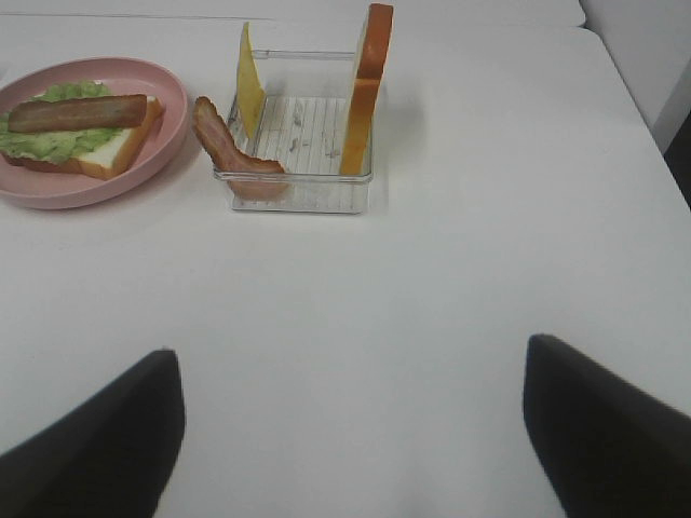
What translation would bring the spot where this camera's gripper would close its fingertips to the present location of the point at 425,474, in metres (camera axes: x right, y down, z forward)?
(0.049, 0.113, 0.213)

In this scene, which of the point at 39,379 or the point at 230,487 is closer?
the point at 230,487

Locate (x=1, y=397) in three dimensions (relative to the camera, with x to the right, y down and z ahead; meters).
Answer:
(-0.232, 0.107, 0.368)

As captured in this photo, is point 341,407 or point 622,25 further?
point 622,25

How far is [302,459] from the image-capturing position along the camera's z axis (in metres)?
0.34

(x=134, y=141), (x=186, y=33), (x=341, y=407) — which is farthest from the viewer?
(x=186, y=33)

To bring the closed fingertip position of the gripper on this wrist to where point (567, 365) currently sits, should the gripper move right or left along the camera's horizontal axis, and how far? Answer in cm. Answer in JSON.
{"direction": "right", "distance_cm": 4.1}

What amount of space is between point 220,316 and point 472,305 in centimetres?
19.1

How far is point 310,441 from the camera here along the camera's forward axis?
1.139 feet

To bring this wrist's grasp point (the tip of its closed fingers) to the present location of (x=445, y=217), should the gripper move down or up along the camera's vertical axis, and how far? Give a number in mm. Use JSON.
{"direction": "up", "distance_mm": 51}

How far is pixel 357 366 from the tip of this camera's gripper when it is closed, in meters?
0.27

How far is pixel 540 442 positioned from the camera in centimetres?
11.3

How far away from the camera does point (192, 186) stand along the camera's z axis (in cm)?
50.0

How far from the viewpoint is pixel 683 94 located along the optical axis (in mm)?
510

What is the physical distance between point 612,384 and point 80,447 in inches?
3.40

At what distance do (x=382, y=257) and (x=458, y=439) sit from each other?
0.509 feet

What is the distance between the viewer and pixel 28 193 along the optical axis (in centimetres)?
48.5

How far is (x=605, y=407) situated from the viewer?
8.8 centimetres

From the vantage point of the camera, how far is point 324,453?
342 millimetres

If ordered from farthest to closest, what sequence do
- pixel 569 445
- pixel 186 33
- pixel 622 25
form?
pixel 186 33
pixel 622 25
pixel 569 445

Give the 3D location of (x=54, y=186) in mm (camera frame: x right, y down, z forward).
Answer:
(-264, -49, 494)

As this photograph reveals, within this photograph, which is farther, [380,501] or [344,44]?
[344,44]

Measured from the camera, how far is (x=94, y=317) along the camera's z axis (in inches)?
16.09

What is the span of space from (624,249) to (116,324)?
407 mm

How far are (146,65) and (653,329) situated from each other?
53.0 cm

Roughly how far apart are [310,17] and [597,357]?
0.53m

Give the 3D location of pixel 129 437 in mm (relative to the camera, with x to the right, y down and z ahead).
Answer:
(-37, 34, 93)
